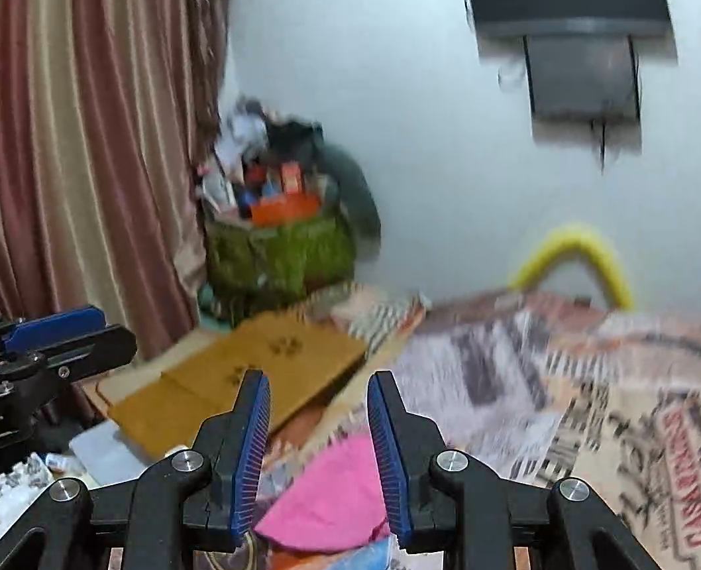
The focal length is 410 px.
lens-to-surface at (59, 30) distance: 1.12 metres.
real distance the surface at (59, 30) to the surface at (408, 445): 1.92 metres.
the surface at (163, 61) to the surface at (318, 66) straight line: 0.75 metres.
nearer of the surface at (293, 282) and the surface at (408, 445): The surface at (408, 445).
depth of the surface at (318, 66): 1.74 metres.
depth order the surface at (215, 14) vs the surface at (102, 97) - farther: The surface at (215, 14).
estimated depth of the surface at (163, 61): 1.61 metres.
